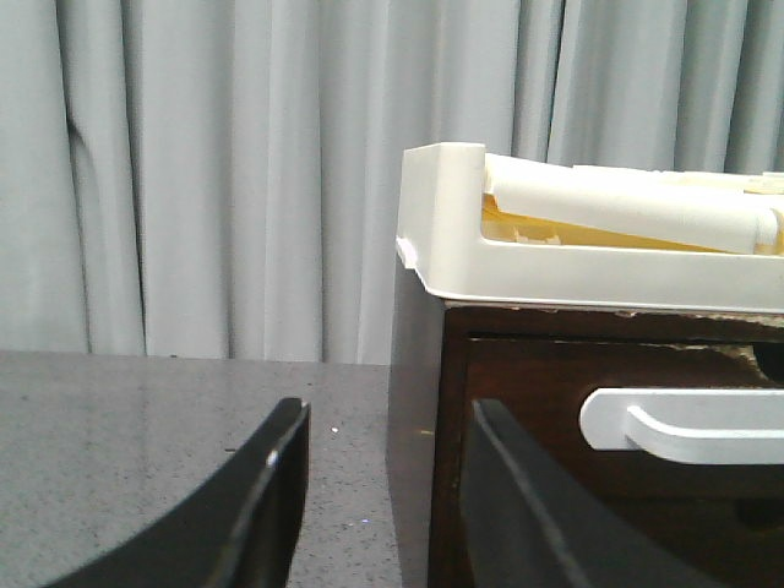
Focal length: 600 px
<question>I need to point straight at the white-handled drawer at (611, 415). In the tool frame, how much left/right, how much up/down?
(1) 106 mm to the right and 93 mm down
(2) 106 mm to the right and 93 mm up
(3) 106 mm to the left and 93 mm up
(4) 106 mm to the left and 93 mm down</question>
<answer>1</answer>
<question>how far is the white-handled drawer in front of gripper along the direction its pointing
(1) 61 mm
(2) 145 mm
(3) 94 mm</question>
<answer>2</answer>
